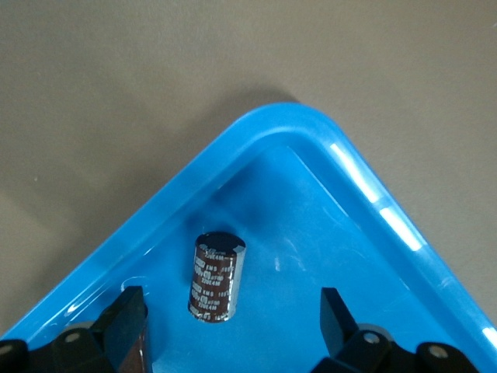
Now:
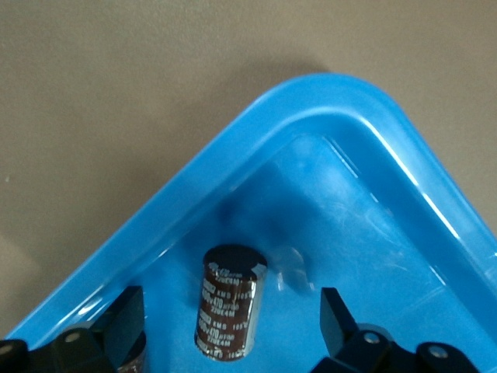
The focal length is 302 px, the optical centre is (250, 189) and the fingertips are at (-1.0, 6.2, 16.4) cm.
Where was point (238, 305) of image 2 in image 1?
[223, 276]
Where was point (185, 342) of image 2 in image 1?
[180, 313]
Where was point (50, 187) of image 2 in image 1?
[71, 185]
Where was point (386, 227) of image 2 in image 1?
[340, 217]
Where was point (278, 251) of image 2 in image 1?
[254, 236]
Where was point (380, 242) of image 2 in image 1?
[336, 231]
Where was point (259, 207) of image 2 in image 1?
[240, 202]
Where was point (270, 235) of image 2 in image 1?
[248, 224]
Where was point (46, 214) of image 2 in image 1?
[66, 207]
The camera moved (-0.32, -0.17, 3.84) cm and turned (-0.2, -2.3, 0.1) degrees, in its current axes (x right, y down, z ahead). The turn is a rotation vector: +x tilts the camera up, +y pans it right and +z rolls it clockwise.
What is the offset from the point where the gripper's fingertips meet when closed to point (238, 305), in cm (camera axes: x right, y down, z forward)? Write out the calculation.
In image 1: (223, 276)
Lens distortion: small
Without the rotation = (223, 276) rotated by (0.2, 2.3, -0.1) degrees = (235, 275)
Shift in y = 275 − 305 = -30 px
Pixels from centre = 275 − 189 = 86 px
Depth = (focal length × move down − pixels from centre × move ahead) / shift = (302 × (-0.17) − 86 × 3.84) / (-30) = (-51.34 − 330.24) / (-30) = -381.58 / (-30) = 12.7 cm
Right of the camera = (x − centre x) × depth / focal length = (238 − 250) × 12.7 / 302 = -0.5 cm
Down from the camera = (y − centre y) × depth / focal length = (305 − 189) × 12.7 / 302 = 4.9 cm
Offset = (right, down, depth) − fingertips = (-0.5, 4.9, 12.7) − (-1.0, 6.2, 16.4) = (0.5, -1.3, -3.7) cm
Would the fingertips close on that exact spot? maybe
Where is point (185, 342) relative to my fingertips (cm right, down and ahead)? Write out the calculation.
In image 1: (180, 313)
Lens distortion: small
Without the rotation = (180, 313) rotated by (0.2, 2.3, -0.1) degrees = (193, 311)
Shift in y = 311 − 342 = -31 px
Pixels from centre = 311 − 189 = 122 px
Depth = (focal length × move down − pixels from centre × move ahead) / shift = (302 × (-0.17) − 122 × 3.84) / (-31) = (-51.34 − 468.48) / (-31) = -519.82 / (-31) = 16.8 cm
Right of the camera = (x − centre x) × depth / focal length = (185 − 250) × 16.8 / 302 = -3.6 cm
Down from the camera = (y − centre y) × depth / focal length = (342 − 189) × 16.8 / 302 = 8.5 cm
Offset = (right, down, depth) − fingertips = (-3.6, 8.5, 16.8) − (-1.0, 6.2, 16.4) = (-2.6, 2.3, 0.4) cm
Would the fingertips close on that exact spot? no
